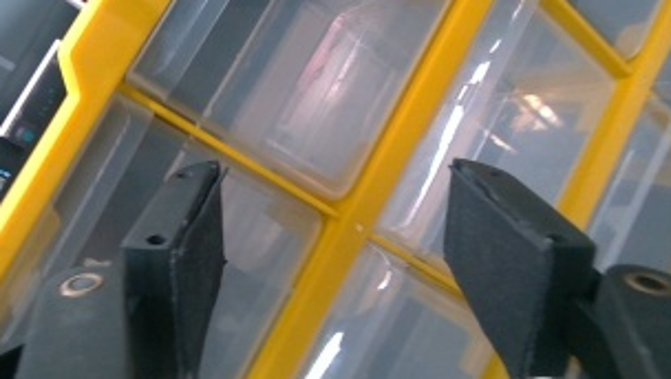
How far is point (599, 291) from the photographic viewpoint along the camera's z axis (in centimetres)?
7.5

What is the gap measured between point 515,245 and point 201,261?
0.05 meters

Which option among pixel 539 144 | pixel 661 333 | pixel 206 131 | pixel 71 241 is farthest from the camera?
pixel 539 144

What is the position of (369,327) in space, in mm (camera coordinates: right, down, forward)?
(11, 48, 172)

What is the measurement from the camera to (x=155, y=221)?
7.7cm

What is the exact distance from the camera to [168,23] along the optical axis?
5.00 inches

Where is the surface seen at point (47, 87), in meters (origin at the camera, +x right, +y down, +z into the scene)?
(-0.927, -0.330, 1.441)

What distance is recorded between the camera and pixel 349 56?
0.17 m

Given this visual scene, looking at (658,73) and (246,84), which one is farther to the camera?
(658,73)

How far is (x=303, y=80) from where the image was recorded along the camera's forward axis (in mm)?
160

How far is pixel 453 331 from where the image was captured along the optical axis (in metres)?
0.20

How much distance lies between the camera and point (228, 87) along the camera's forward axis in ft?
0.49

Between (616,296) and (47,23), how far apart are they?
1.88 metres

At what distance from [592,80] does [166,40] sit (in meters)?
0.19

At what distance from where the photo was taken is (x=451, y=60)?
178 millimetres

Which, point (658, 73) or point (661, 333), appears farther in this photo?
point (658, 73)

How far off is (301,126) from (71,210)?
0.248 ft
